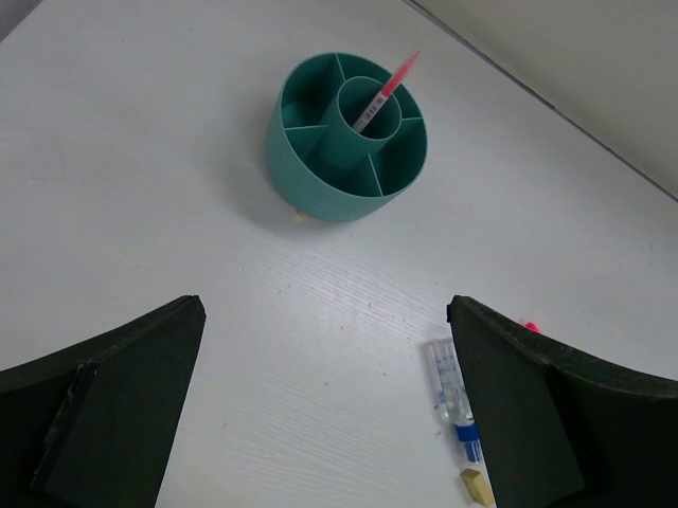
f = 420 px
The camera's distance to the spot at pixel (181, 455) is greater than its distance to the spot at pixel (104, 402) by 254 millimeters.
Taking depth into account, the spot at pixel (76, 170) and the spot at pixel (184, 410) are 232 millimeters apart.
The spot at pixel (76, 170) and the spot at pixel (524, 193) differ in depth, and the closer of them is the spot at pixel (76, 170).
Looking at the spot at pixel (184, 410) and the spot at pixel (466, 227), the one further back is the spot at pixel (466, 227).
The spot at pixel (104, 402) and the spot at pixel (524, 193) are 586 millimeters apart.
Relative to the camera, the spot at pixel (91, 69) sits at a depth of 392 millimeters.
